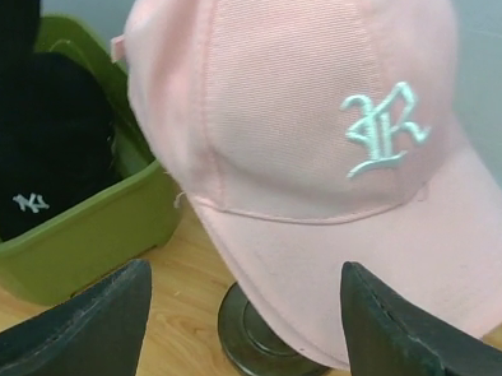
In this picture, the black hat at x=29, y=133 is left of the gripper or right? left
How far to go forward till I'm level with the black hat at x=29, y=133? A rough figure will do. 31 centimetres
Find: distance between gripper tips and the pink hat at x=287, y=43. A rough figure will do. 10 centimetres
